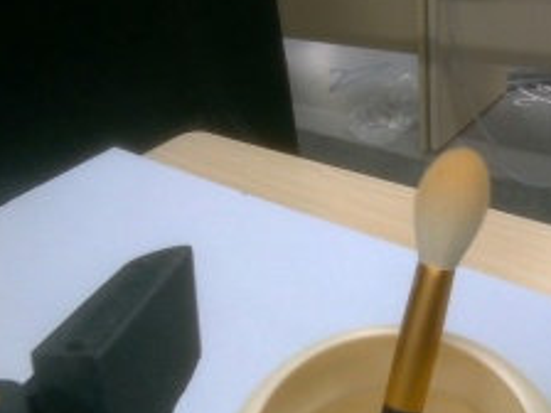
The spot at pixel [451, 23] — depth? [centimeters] 156.7
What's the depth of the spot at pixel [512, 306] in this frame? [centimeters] 30.1
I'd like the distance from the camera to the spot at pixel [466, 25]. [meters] 1.539
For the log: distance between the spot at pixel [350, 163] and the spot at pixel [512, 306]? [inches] 62.6
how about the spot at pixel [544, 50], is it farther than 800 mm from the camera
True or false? True
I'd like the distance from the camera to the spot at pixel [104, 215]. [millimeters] 472
